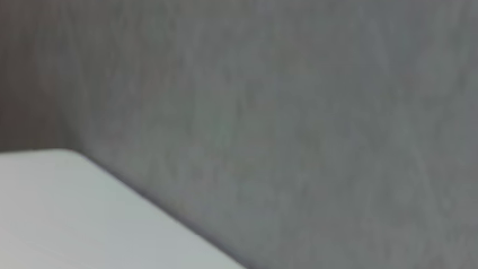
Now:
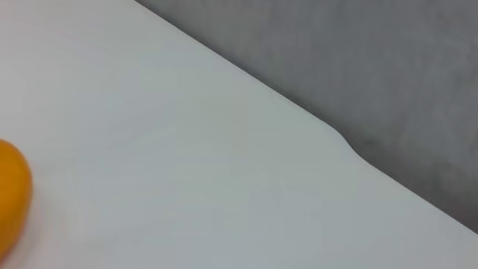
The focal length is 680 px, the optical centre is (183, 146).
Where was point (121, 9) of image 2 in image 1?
[97, 186]
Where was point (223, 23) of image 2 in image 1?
[195, 199]
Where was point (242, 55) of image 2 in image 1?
[215, 231]
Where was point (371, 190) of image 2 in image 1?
out of view
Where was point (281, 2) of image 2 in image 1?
[247, 184]
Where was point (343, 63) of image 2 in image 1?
[309, 246]
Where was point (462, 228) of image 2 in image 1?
out of view
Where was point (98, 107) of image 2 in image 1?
out of view
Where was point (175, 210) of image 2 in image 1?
out of view
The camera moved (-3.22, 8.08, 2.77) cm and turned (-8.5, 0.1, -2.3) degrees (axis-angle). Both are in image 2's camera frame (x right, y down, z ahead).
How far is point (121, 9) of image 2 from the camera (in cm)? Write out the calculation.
In image 1: (97, 186)
Lens distortion: small
Corrected for the turn = (97, 186) rotated by (8.5, -0.1, 2.3) degrees = (96, 81)
Shift in y = 81 − 9 = 72 px
Pixels from centre = 81 − 146 = -65 px
Depth = (focal length × move down − pixels from centre × move ahead) / shift = (680 × 8.08 − (-65) × 2.77) / 72 = (5494.4 − (-180.05)) / 72 = 5674.45 / 72 = 78.8 cm
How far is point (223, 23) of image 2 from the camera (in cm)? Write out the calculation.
In image 1: (195, 199)
Lens distortion: small
Corrected for the turn = (195, 199) rotated by (8.5, -0.1, 2.3) degrees = (194, 98)
Shift in y = 98 − 23 = 75 px
Pixels from centre = 98 − 146 = -48 px
Depth = (focal length × move down − pixels from centre × move ahead) / shift = (680 × 8.08 − (-48) × 2.77) / 75 = (5494.4 − (-132.96)) / 75 = 5627.36 / 75 = 75.0 cm
